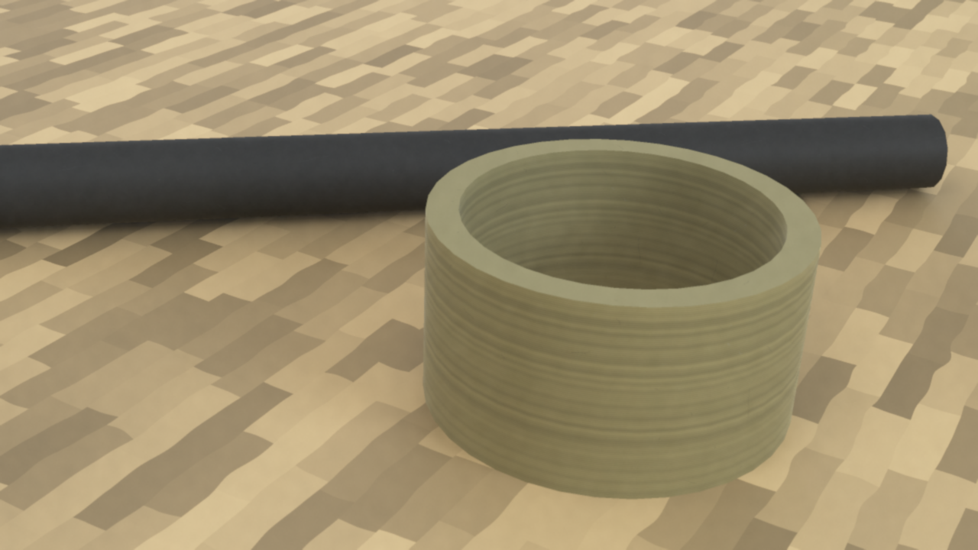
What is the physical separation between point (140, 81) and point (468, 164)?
0.233m

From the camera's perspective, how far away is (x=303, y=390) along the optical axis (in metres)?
0.317

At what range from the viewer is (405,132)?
0.402 m

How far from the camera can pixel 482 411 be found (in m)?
0.288

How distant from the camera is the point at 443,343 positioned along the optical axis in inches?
11.56

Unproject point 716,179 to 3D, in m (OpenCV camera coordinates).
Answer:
(0.057, -0.024, 0.327)

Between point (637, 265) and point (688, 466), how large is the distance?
0.080 metres

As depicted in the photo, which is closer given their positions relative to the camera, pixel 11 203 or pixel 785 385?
pixel 785 385

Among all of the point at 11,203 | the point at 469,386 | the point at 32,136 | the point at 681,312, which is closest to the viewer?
the point at 681,312

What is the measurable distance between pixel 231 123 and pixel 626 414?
0.819 ft

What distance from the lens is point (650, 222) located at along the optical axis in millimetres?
342

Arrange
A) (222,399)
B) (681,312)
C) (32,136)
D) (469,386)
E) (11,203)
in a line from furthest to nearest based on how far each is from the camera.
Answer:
(32,136), (11,203), (222,399), (469,386), (681,312)

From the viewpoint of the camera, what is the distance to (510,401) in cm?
28.1

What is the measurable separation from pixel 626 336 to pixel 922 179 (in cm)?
20.5

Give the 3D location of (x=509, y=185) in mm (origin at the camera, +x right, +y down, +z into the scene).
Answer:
(5, -23, 329)

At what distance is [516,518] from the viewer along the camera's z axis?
0.276 metres

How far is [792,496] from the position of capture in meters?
0.286

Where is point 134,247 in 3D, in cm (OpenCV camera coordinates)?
(-10.5, -0.8, 38.2)

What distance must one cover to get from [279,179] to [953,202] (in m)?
0.222

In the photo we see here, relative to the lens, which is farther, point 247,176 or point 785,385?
point 247,176

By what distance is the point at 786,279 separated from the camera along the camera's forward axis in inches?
10.80

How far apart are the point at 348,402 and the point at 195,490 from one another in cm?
4.7
